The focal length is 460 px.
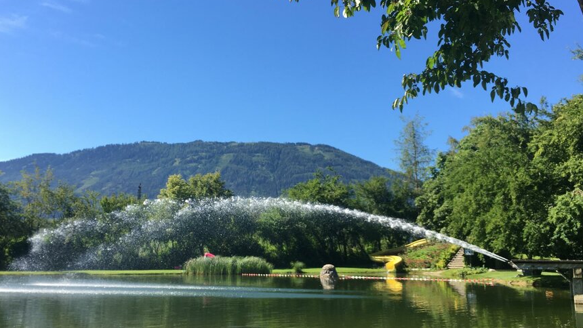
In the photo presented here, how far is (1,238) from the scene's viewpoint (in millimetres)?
55773

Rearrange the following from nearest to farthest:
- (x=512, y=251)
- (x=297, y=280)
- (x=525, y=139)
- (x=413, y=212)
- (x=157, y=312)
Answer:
1. (x=157, y=312)
2. (x=512, y=251)
3. (x=297, y=280)
4. (x=525, y=139)
5. (x=413, y=212)

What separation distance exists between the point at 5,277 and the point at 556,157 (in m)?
43.5

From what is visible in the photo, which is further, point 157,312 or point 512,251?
point 512,251

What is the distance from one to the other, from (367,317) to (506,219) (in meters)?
16.4

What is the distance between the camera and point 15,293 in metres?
24.4

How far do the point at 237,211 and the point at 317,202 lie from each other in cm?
1123

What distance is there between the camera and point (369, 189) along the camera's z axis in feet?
222

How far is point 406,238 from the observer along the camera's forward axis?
221 feet

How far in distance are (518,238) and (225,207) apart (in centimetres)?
3802

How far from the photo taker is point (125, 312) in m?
17.1

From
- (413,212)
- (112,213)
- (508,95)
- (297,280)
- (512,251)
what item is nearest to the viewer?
(508,95)

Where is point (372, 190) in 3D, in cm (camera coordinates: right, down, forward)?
(1182, 391, 6748)

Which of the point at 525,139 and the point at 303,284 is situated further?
the point at 525,139

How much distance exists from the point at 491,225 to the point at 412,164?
48.2 meters

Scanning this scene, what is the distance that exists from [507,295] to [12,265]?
2004 inches

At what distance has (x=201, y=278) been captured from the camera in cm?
3729

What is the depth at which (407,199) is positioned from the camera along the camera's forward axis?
227 feet

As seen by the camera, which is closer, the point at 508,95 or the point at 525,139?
the point at 508,95

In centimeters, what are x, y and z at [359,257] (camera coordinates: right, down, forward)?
(944, 1302, 6412)

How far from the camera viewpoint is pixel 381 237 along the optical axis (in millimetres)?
65962

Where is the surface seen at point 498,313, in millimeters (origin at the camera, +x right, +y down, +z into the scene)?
(7648, 5522, 17027)

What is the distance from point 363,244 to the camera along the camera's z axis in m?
67.6
